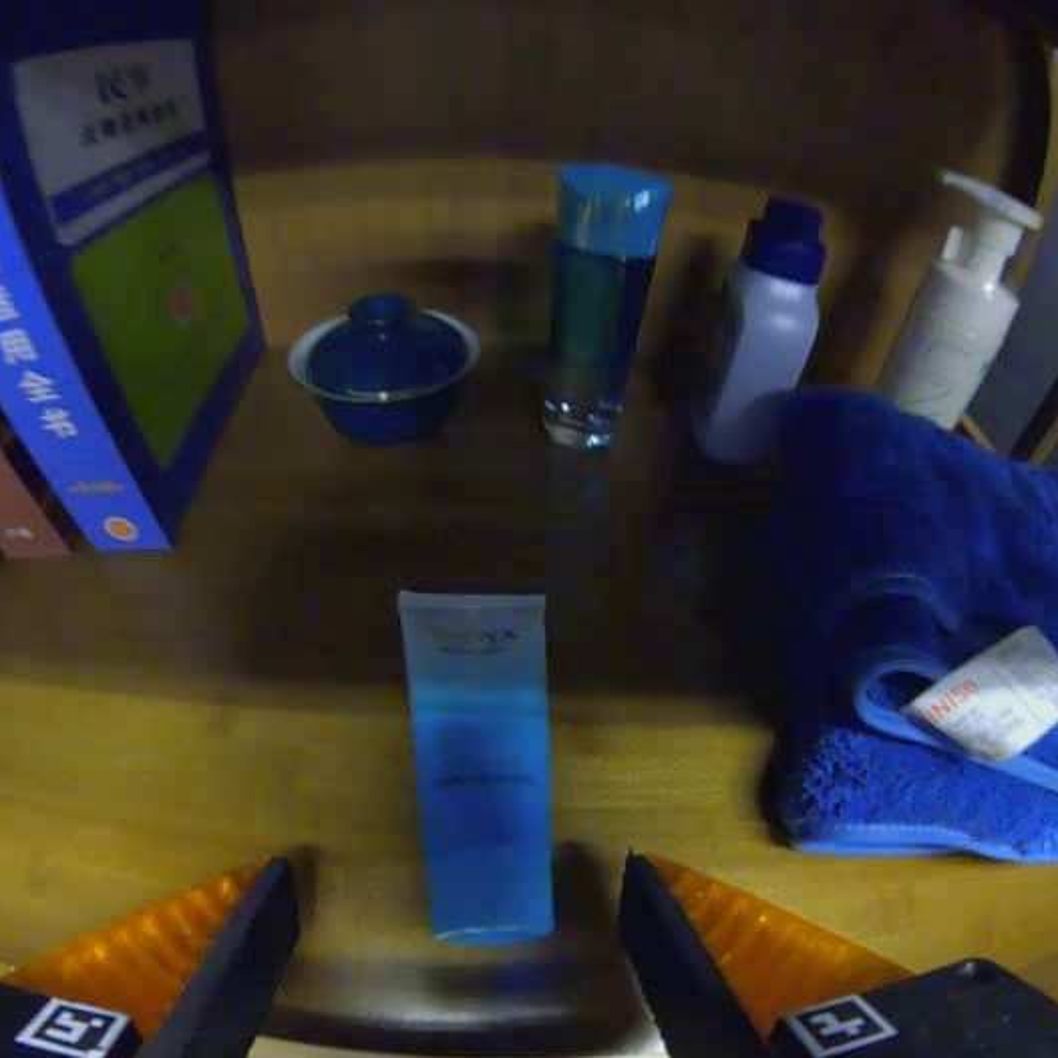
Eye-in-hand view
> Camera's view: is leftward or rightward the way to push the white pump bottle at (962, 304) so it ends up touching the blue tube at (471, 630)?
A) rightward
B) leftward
B
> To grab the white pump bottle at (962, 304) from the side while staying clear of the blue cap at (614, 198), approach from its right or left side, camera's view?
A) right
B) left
A
